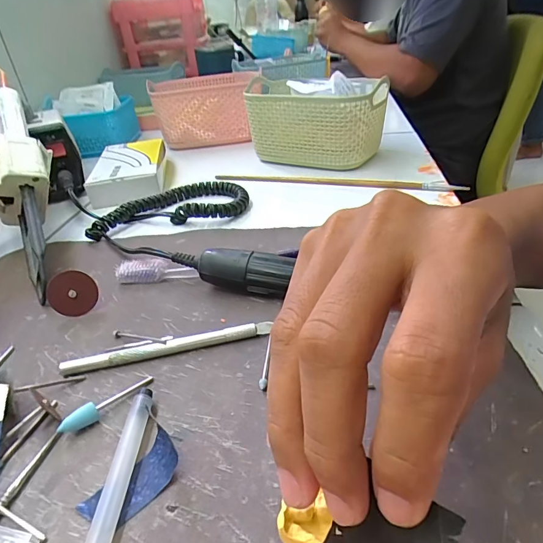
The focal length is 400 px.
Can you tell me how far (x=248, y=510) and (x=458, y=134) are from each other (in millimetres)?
1106

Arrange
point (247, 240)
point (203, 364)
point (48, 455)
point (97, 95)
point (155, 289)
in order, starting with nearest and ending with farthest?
point (48, 455) < point (203, 364) < point (155, 289) < point (247, 240) < point (97, 95)

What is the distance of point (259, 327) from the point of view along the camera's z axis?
24.7 centimetres

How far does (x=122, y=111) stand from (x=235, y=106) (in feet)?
0.67

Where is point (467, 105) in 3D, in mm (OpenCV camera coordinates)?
(488, -411, 1003)

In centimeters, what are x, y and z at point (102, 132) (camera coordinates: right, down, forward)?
(-24.9, -20.5, 59.5)

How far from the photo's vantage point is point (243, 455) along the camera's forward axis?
0.603 feet

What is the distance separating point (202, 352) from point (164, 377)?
26 millimetres

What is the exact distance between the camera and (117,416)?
0.683 ft

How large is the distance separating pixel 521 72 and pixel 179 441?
1.05 meters

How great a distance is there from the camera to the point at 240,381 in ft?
0.72

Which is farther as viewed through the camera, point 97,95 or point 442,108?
point 442,108

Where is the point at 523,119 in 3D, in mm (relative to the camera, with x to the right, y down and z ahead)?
(611, -367, 977)

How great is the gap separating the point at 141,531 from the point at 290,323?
0.365 feet

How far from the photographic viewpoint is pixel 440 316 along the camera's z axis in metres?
0.10

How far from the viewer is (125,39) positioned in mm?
846

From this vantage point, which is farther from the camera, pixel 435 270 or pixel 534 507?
pixel 534 507

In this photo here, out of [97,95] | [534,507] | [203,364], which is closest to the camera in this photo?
[534,507]

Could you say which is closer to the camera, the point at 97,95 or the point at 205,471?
the point at 205,471

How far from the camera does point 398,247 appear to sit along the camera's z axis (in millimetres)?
117

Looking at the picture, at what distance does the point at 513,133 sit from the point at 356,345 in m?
1.14

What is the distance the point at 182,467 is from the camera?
0.596 ft

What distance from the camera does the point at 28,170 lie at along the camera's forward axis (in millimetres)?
330
